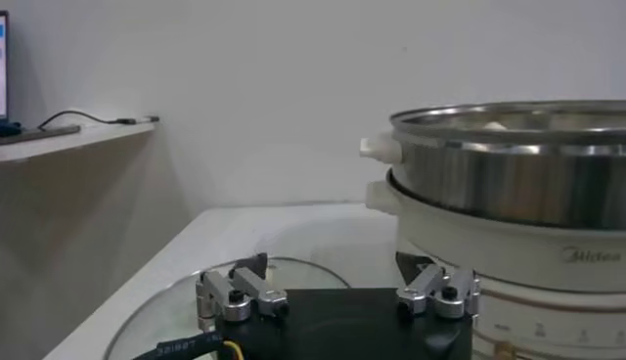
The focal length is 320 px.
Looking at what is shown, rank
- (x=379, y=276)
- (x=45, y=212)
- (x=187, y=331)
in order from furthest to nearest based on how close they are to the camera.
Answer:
(x=45, y=212) → (x=379, y=276) → (x=187, y=331)

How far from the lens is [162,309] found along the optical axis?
410 mm

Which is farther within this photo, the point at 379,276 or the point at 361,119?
the point at 361,119

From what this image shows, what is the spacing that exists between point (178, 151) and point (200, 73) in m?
0.18

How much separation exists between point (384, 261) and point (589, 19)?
0.60m

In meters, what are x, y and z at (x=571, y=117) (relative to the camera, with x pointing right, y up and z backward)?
(0.330, 0.084, -0.410)

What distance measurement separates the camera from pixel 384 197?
0.37 meters

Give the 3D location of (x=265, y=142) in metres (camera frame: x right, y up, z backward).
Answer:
(-0.112, 0.090, -0.715)

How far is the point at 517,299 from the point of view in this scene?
26.5cm

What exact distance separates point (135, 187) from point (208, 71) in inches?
13.05

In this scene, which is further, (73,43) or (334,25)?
(73,43)

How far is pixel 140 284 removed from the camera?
18.57 inches

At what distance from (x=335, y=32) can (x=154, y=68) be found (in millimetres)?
397

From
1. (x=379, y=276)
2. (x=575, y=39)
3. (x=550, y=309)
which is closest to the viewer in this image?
(x=550, y=309)

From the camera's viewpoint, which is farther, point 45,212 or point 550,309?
point 45,212

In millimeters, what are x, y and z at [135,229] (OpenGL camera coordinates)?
(-451, -115, -797)

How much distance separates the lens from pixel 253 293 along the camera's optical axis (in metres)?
0.17

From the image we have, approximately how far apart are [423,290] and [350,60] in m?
0.58

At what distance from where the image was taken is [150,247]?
0.81 meters

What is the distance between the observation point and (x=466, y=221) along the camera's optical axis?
0.27 meters

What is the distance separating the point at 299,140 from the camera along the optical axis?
0.71 m

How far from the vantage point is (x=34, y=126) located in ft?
2.45

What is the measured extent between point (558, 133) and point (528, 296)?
134 millimetres
